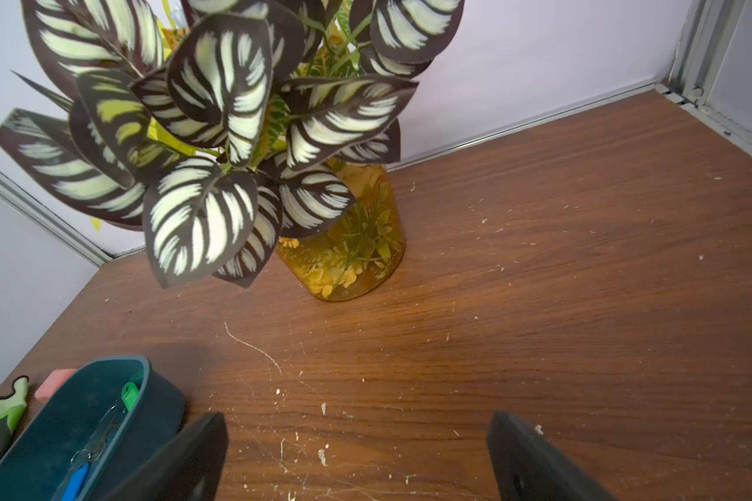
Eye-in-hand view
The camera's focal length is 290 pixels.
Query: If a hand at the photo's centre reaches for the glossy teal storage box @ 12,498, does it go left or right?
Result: left
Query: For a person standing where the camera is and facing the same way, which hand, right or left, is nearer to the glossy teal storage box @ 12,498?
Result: left
